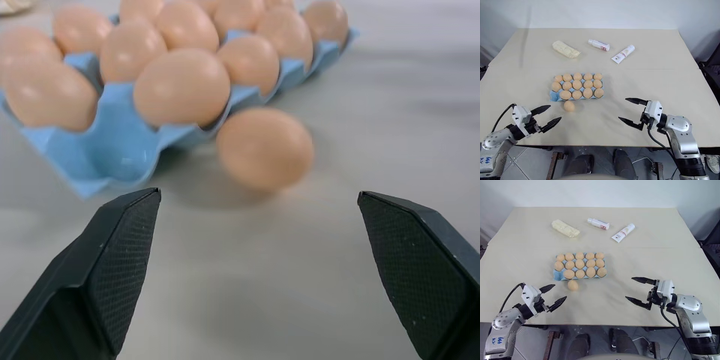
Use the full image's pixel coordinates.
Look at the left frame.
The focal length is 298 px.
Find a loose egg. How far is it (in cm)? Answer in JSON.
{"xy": [264, 148], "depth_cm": 13.9}
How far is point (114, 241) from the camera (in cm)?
6.6
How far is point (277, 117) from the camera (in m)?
0.144
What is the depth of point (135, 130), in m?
0.154
